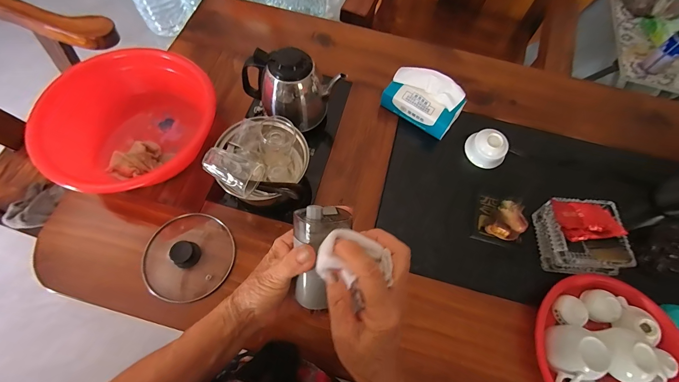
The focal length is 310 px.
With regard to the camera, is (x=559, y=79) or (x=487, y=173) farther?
(x=559, y=79)

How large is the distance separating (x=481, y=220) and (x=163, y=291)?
2.031 feet

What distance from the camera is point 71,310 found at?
45.13 inches

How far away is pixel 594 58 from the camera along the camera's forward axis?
58.65 inches

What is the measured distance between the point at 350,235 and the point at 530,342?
0.429 metres

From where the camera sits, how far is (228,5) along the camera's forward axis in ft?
2.608

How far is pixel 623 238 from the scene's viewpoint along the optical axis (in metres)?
0.532

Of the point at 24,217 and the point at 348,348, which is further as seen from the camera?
the point at 24,217

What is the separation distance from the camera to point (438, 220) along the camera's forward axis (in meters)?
0.592

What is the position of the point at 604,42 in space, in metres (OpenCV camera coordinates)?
(1.232, -0.689, 1.432)

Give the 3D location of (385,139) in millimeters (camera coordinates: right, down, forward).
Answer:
(101, -111, 668)

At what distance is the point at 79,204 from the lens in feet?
1.817

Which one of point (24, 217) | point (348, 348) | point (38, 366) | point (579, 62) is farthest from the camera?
point (579, 62)

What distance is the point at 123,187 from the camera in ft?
1.629

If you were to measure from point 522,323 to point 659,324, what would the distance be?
9.14 inches

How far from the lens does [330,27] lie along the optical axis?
806mm

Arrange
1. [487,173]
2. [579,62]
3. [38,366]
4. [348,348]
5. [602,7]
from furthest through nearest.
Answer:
[579,62] > [602,7] > [38,366] > [487,173] > [348,348]

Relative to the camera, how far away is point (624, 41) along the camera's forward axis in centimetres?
109.7

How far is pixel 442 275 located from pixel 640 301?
318mm

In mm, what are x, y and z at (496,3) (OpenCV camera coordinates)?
(719, -858, 1408)

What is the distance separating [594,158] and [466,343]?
0.489 metres

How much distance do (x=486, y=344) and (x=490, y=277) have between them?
110 mm

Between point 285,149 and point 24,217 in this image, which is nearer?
point 285,149
